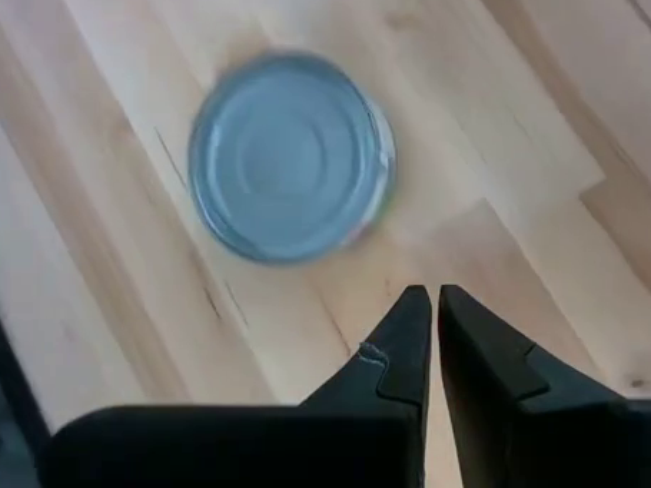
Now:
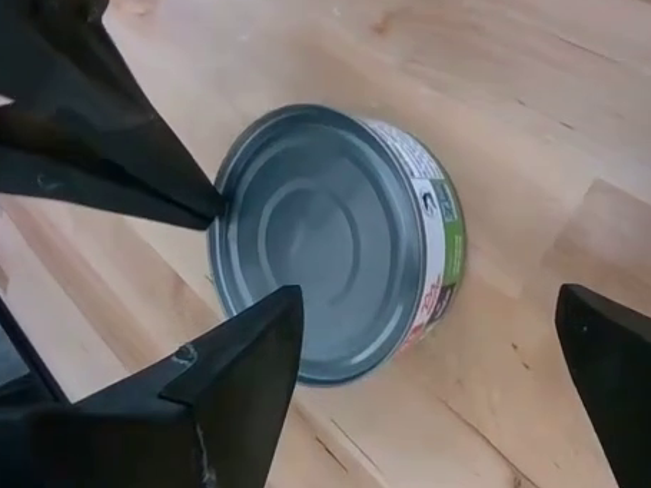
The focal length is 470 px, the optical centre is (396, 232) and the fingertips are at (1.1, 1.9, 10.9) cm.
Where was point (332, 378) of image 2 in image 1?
[247, 252]
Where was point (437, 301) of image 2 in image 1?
[357, 237]
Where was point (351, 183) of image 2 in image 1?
[336, 128]
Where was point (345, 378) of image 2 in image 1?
[257, 258]
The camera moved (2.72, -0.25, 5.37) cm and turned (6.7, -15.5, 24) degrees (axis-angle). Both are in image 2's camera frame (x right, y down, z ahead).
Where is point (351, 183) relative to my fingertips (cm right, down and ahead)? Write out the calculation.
In image 1: (336, 128)
Lens distortion: small
Without the rotation = (336, 128) rotated by (-6.7, 15.5, -24) degrees = (435, 190)
Shift in x = 435 - 351 = 84 px
Pixels from centre = 435 - 396 = 39 px
Depth = (focal length * move right - pixels from centre * move ahead) / shift = (470 * 2.72 - 39 * 5.37) / 84 = (1278.4 - 209.43) / 84 = 1068.97 / 84 = 12.7 cm
Right of the camera = (x - centre x) * depth / focal length = (351 - 396) * 12.7 / 470 = -1.2 cm
Down from the camera = (y - centre y) * depth / focal length = (183 - 232) * 12.7 / 470 = -1.3 cm
From the fingertips = (right, down, depth) - fingertips = (-1.2, -1.3, 12.7) - (1.1, 1.9, 10.9) = (-2.3, -3.2, 1.8) cm
Between the fingers? no
